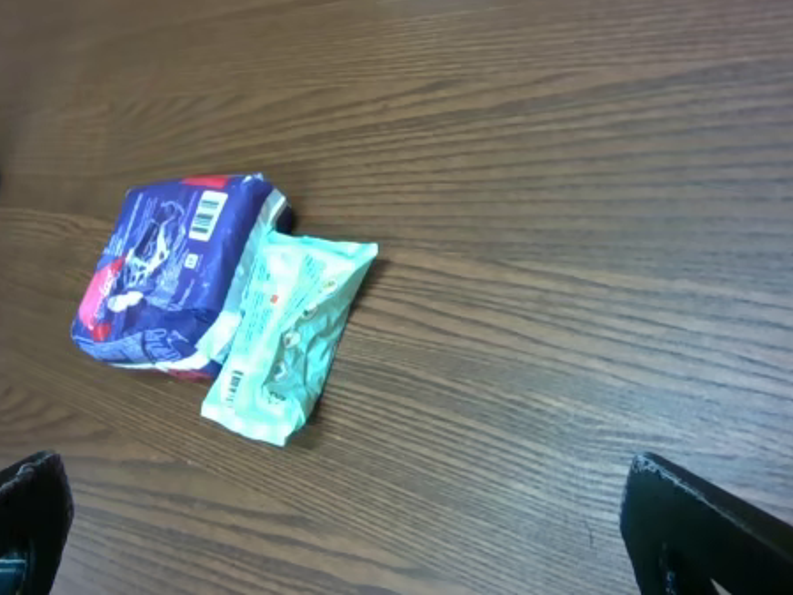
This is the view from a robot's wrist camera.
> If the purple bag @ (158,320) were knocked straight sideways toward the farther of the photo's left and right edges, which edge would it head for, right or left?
Right
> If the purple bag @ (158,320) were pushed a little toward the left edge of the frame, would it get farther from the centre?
Yes
